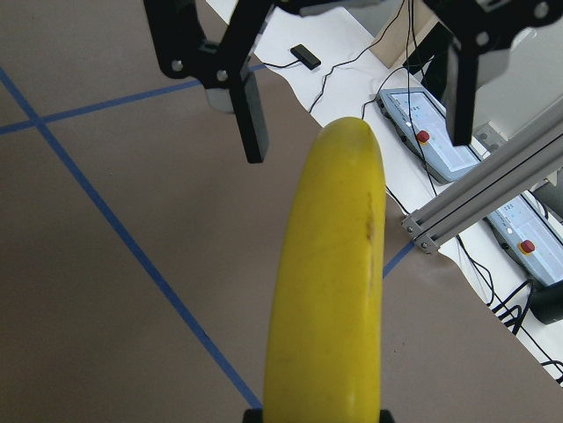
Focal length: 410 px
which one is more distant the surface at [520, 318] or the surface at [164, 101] the surface at [520, 318]
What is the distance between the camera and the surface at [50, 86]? 49.4 cm
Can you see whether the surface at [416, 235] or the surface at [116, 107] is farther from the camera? the surface at [416, 235]
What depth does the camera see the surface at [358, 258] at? 12.3 cm
